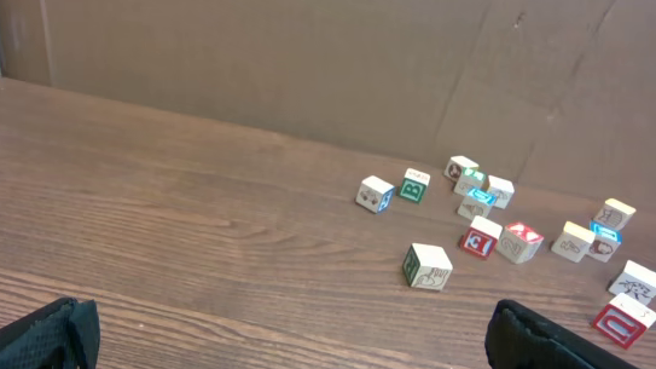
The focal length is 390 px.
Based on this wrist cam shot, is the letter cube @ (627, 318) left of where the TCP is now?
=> No.
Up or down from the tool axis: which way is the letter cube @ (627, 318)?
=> Down.
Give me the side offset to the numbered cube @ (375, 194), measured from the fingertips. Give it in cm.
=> Right 11.1 centimeters.
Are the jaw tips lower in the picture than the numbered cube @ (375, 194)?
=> Yes.
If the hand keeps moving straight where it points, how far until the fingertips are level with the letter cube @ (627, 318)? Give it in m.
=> ~0.177 meters.
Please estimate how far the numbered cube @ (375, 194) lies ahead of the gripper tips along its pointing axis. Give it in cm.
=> ~32.9 centimeters.
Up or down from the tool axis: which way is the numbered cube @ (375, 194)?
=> Down.
